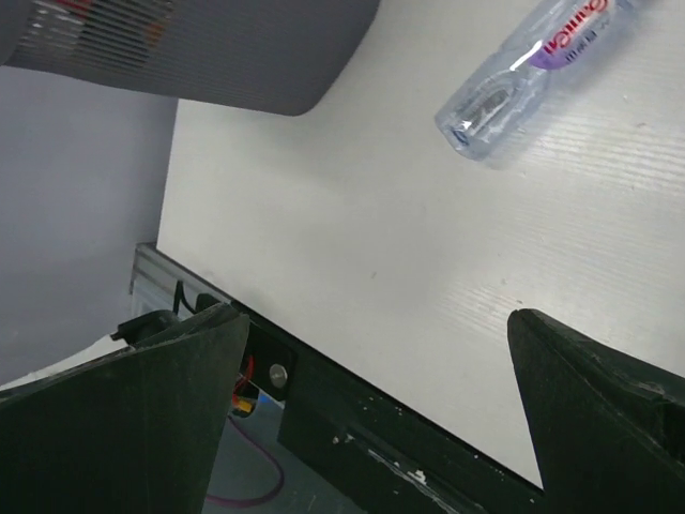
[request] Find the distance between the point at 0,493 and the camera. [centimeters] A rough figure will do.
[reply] 6 centimeters
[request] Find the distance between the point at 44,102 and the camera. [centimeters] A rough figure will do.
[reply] 63 centimeters
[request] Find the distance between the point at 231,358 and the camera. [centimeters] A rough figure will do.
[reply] 14 centimeters
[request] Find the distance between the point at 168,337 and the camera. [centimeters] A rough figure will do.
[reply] 11 centimeters
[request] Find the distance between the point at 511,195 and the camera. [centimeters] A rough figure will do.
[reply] 38 centimeters
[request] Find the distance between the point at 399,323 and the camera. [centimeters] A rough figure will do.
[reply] 47 centimeters
